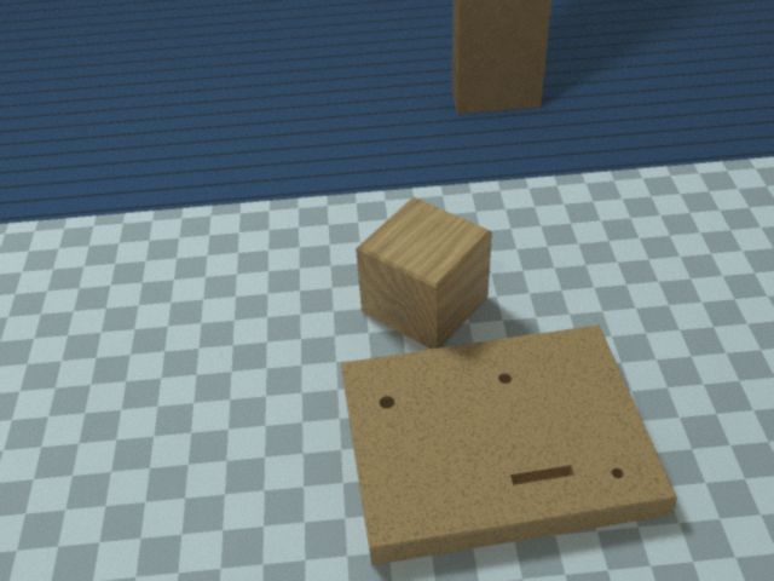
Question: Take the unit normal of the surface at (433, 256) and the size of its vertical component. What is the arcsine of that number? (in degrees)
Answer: approx. 90 deg

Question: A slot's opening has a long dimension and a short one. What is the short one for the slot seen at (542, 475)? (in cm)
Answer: approx. 0.4 cm

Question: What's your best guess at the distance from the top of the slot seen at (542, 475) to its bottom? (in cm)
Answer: approx. 0.6 cm

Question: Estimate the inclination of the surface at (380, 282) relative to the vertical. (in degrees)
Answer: approx. 0 deg

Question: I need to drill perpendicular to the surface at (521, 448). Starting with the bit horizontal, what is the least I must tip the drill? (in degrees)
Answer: approx. 90 deg

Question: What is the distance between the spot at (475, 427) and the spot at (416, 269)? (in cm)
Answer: approx. 6.4 cm

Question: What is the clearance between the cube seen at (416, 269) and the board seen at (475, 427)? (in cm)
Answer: approx. 0.6 cm

